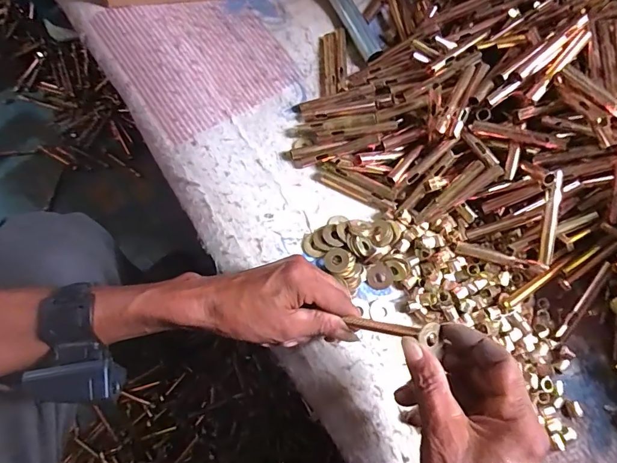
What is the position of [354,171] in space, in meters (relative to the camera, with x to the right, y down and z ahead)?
(0.048, -0.063, 0.439)

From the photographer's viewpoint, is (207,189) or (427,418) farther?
(207,189)

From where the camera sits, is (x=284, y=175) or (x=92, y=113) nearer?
(x=284, y=175)

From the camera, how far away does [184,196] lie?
438 millimetres

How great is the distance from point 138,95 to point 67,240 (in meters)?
0.177

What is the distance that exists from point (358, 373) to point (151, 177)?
0.757m

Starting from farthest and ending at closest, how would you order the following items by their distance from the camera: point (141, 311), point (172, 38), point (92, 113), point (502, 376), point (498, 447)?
point (92, 113), point (172, 38), point (141, 311), point (502, 376), point (498, 447)

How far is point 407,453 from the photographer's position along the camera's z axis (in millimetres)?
359

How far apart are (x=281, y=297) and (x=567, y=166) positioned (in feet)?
0.960

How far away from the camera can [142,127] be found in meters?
0.467

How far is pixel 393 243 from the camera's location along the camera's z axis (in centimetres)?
42.2

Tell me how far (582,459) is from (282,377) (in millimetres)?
452

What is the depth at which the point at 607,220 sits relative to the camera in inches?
15.13

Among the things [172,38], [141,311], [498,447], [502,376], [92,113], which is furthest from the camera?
[92,113]

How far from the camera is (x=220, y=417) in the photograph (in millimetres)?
699

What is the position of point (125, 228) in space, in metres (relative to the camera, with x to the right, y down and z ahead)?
(-0.388, -0.006, 0.897)

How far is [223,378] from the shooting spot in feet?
2.363

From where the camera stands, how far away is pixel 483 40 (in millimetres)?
446

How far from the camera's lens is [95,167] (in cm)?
95.1

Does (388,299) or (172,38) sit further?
(172,38)

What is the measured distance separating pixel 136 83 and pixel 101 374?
0.313 meters

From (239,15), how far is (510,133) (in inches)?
13.33

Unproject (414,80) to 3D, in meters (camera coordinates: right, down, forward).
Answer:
(0.114, -0.163, 0.454)
